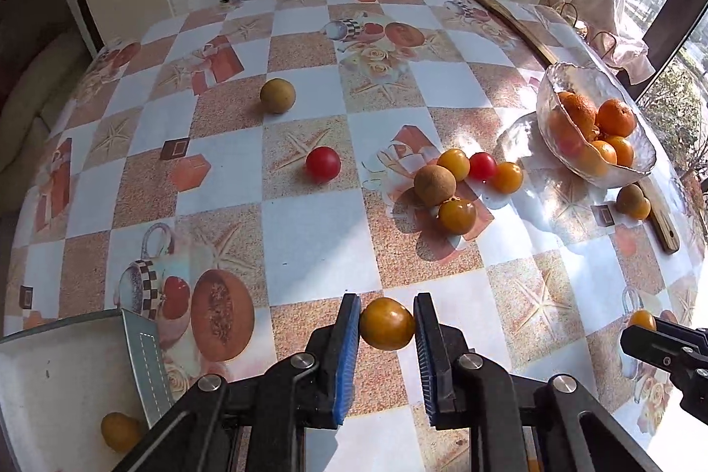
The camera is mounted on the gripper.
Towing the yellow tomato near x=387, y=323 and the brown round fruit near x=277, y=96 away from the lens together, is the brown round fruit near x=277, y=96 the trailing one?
no

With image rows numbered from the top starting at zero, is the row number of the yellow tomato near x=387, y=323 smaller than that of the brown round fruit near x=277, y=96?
no

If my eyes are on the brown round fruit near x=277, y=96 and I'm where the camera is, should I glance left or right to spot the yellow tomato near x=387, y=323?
right

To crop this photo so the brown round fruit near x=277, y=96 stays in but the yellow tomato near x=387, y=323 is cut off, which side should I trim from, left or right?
right

